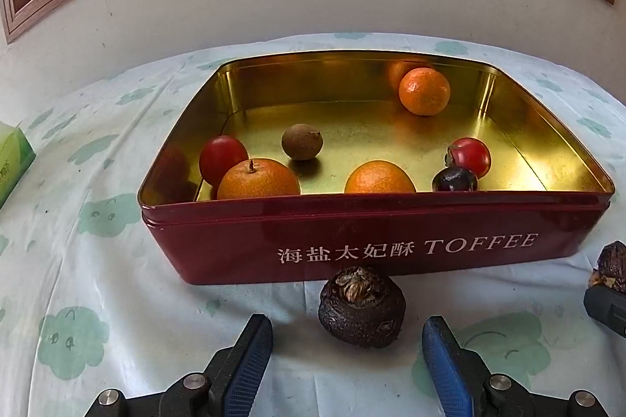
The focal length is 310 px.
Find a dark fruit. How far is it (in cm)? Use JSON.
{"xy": [362, 307], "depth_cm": 11.3}
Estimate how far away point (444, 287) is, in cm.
14.0
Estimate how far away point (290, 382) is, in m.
0.111
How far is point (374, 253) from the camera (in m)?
0.129
